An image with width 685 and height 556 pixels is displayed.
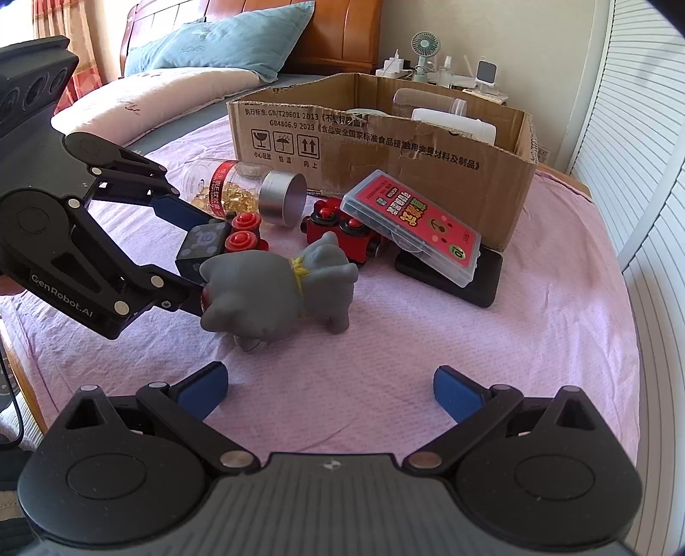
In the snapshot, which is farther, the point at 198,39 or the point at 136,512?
the point at 198,39

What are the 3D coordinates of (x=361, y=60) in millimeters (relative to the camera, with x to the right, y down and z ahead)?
(114, -852, 934)

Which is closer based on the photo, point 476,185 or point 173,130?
point 476,185

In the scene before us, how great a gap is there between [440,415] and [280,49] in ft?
3.920

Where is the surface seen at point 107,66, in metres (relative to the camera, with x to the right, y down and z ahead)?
(-1.817, -1.850, 1.587)

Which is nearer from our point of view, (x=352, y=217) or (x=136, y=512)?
(x=136, y=512)

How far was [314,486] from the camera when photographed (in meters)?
0.048

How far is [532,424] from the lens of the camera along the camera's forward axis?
74mm

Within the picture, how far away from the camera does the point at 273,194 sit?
0.202 m

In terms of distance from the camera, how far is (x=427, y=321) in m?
0.177

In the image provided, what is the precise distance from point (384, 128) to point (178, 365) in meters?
0.193

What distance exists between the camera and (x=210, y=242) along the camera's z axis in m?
0.168

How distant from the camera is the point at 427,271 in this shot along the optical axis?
19.2 centimetres

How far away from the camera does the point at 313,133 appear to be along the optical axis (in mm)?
219

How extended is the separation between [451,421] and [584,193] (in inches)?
15.08

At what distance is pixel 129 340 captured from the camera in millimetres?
163

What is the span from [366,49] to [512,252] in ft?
3.559
